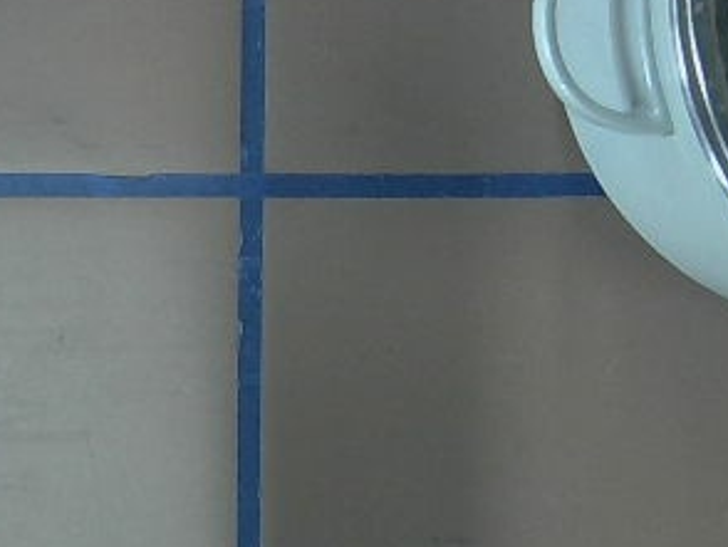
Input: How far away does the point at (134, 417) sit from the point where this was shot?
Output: Its depth is about 18.7 inches.
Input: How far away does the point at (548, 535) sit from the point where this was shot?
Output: Its depth is about 19.9 inches.
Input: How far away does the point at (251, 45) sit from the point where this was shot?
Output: Its depth is about 18.1 inches.
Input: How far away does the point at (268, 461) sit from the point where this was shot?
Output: Its depth is about 19.1 inches.
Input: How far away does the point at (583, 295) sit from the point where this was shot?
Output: Its depth is about 19.4 inches.
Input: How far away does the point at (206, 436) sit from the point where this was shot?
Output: Its depth is about 18.9 inches.
